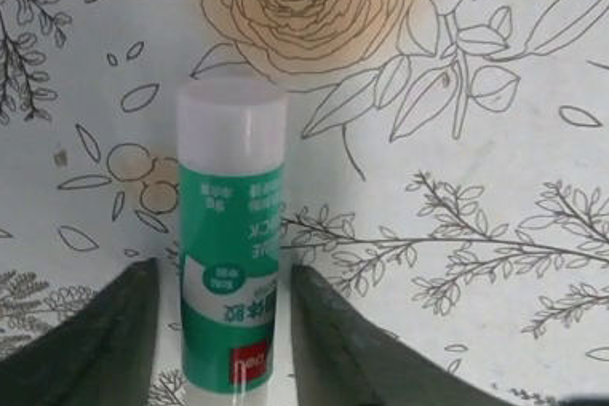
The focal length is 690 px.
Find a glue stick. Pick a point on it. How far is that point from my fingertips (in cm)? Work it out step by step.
Where the fingertips would meet: at (220, 276), depth ≈ 14.9 cm
Glue stick: at (229, 109), depth ≈ 11.7 cm
Ahead = object depth - fingertip depth = 11.7 - 14.9 = -3.2 cm
Right of the fingertips ≈ 0.2 cm
Down from the fingertips ≈ -3.2 cm
Distance = √(ahead² + right² + down²) = √((-3.2)² + 0.2² + (-3.2)²) = 4.5 cm
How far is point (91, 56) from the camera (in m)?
0.133
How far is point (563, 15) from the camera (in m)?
0.124
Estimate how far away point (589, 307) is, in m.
0.150
